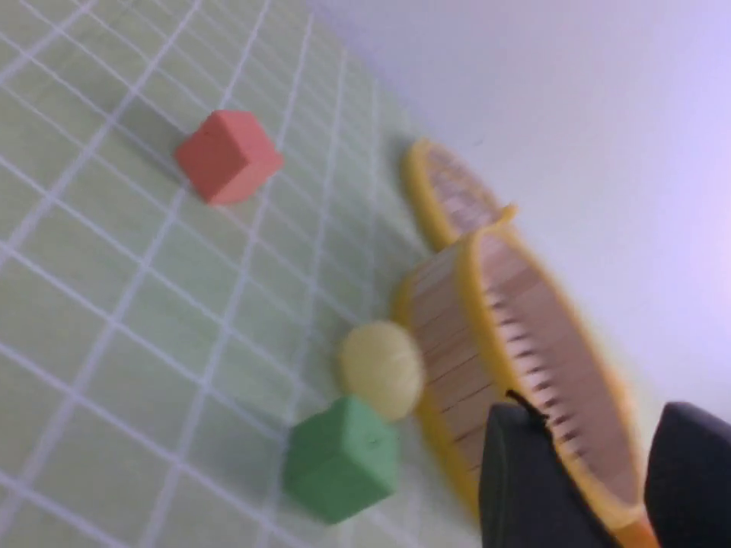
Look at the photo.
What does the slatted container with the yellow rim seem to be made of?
It seems to be made of wooden or woven strips with a yellow trim.

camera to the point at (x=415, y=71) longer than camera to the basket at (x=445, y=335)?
yes

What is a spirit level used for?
A spirit level is used to check whether a surface is perfectly horizontal or vertical.

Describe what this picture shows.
A tilted, blurry view shows a red block, a green block, a pale yellow rounded object and yellow-rimmed baskets on a greenish surface with a grid of pale lines, with dark gripper fingers at the lower right.

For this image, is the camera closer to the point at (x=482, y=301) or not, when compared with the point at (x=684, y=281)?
yes

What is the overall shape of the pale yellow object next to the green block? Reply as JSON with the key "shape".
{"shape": "round"}

